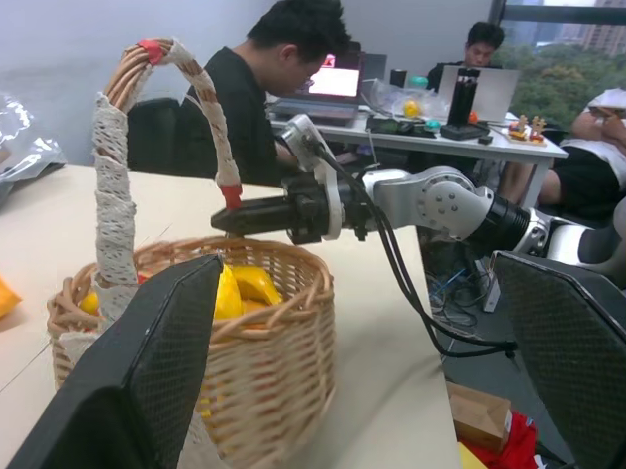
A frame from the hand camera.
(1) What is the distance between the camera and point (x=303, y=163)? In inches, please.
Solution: 13.2 in.
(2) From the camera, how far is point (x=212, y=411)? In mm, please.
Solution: 214 mm.
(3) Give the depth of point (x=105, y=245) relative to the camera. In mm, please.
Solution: 166 mm.
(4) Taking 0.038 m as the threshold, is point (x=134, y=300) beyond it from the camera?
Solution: Yes.
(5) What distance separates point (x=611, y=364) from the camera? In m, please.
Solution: 0.063 m.
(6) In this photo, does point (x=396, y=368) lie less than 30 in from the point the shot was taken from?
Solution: Yes.
